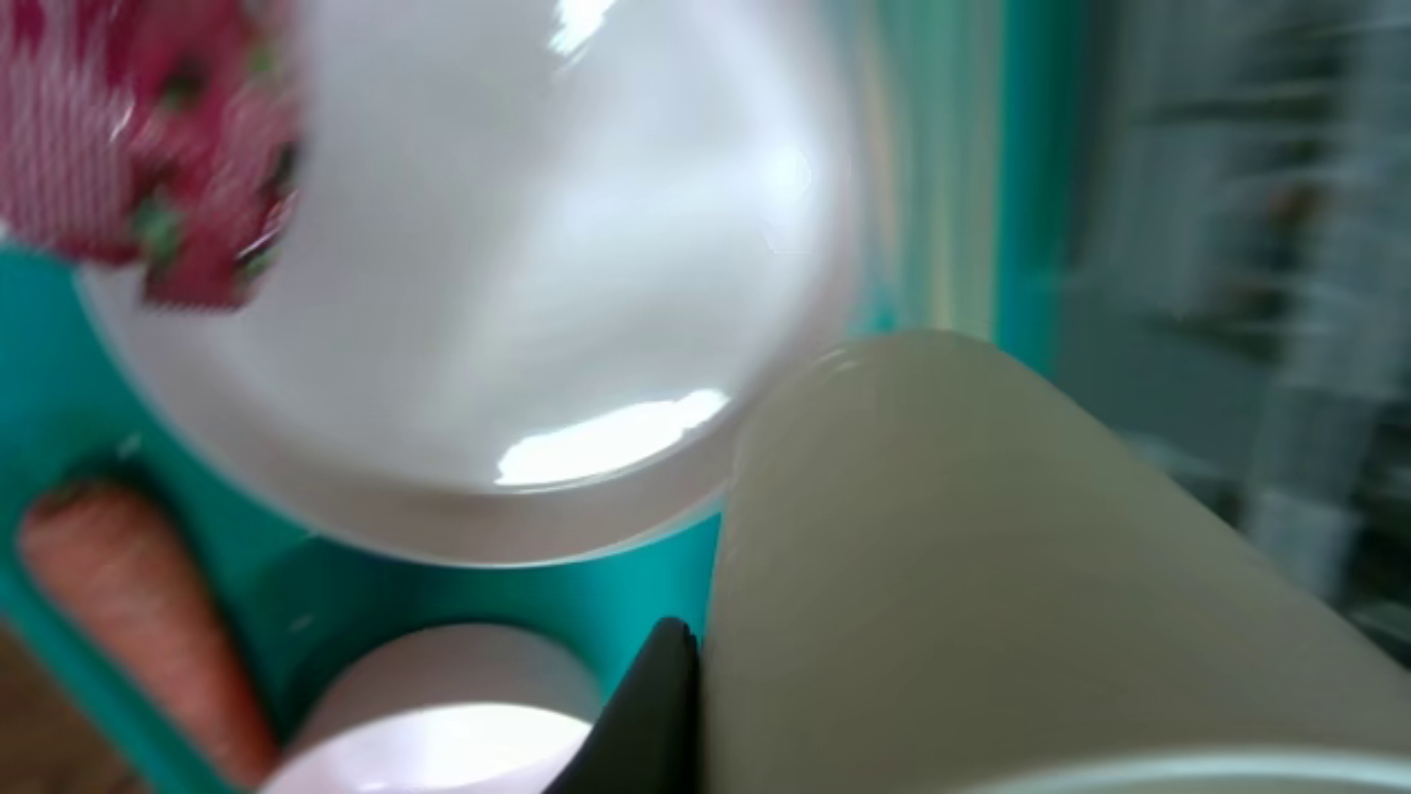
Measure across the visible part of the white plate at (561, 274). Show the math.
Real span ≈ 18.5 cm
Opposite edges: (84, 282), (854, 282)
Apparent span = 854 − 84 = 770 px
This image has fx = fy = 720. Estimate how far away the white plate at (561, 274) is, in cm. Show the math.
Distance = focal length × real span ÷ apparent span = 720 × 18.5 ÷ 770 = 17.3 cm
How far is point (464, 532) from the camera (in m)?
0.202
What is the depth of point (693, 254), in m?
0.194
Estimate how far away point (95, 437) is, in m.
0.184
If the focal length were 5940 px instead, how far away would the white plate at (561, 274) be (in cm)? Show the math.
Distance = focal length × real span ÷ apparent span = 5940 × 18.5 ÷ 770 = 142.7 cm
